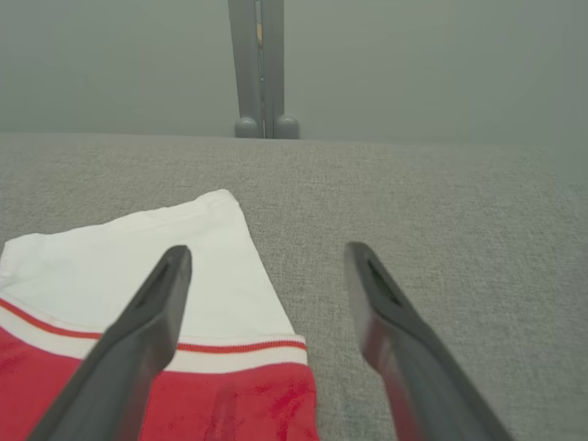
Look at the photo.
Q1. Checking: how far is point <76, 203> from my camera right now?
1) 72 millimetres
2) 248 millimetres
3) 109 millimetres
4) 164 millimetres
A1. 2

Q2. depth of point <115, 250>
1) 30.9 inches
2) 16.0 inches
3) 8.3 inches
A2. 3

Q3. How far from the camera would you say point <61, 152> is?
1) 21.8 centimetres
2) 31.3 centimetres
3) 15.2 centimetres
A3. 2

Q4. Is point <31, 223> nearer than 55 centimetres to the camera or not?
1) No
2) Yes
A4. 2

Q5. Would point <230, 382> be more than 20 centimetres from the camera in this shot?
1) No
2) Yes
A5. 1

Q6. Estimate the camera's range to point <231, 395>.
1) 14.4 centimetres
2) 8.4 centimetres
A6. 1

